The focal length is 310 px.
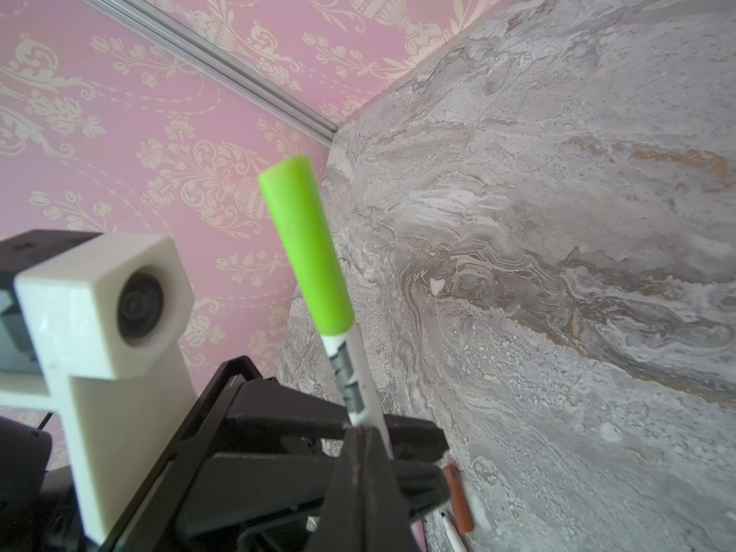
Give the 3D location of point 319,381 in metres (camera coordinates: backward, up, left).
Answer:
(-0.474, -0.149, 0.075)

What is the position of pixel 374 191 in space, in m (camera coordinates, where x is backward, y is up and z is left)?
(-0.485, 0.125, -0.009)

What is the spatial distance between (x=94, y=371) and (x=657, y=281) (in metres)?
0.27

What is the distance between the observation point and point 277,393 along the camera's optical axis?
12.8 cm

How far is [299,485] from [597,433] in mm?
197

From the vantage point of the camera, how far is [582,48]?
0.886 feet

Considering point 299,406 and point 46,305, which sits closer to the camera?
point 46,305

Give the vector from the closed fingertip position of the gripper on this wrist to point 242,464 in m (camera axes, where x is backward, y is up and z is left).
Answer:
(-0.006, -0.009, 0.039)

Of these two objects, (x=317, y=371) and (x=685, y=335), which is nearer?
(x=685, y=335)

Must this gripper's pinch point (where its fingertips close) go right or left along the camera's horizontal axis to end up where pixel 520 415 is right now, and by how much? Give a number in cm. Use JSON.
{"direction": "right", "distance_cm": 11.6}

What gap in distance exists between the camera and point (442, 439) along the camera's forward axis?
11.2 centimetres

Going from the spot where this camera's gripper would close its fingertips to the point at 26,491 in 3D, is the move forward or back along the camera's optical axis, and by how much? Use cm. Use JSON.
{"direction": "forward", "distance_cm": 2.0}

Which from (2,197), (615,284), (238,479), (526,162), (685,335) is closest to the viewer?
(238,479)

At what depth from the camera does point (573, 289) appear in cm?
23.0

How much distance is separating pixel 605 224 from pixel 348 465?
240mm

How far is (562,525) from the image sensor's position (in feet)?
0.66

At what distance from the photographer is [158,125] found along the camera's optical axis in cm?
55.3

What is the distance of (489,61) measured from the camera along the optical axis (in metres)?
0.36

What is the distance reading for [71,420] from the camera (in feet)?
0.26

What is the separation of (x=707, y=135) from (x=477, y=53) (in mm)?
262

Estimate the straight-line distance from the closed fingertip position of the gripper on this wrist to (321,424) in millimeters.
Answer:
24

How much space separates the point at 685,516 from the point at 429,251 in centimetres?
25.4

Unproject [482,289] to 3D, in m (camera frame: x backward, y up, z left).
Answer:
(-0.289, -0.011, -0.106)

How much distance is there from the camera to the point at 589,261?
226 mm

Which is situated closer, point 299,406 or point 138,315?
point 138,315

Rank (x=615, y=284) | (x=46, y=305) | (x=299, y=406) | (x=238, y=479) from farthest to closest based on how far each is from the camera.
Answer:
(x=615, y=284), (x=299, y=406), (x=238, y=479), (x=46, y=305)

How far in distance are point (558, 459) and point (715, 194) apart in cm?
17.7
